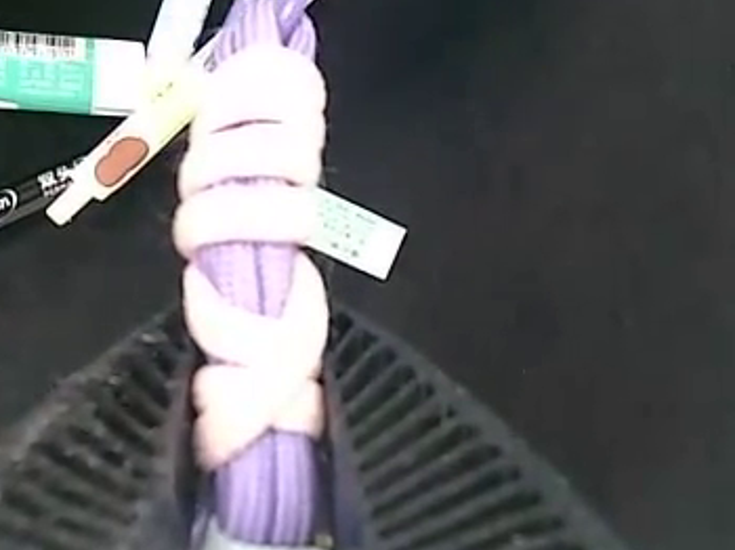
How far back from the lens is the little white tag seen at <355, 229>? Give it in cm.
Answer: roughly 26.7 cm
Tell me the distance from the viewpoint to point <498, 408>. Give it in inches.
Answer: roughly 11.6 in
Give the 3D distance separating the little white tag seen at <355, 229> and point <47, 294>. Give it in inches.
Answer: roughly 3.4 in
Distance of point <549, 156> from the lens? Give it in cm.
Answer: roughly 28.4 cm
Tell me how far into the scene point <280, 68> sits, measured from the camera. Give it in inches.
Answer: roughly 4.7 in
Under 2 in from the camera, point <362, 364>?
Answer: no
